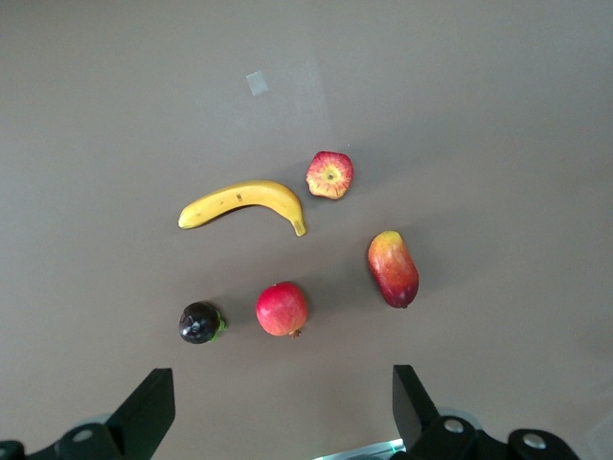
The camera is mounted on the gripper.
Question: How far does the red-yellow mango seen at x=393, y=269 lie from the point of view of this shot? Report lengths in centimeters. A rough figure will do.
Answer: approx. 54 centimeters

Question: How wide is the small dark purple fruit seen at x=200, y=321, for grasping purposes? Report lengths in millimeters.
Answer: approx. 70 millimeters

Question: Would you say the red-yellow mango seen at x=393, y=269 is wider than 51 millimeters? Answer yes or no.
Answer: yes

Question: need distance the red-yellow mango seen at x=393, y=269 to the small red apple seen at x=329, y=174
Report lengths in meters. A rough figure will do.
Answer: approx. 0.17 meters

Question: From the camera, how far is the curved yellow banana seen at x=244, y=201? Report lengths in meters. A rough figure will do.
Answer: approx. 0.55 meters

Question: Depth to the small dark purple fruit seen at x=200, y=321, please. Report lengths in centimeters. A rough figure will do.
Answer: approx. 55 centimeters

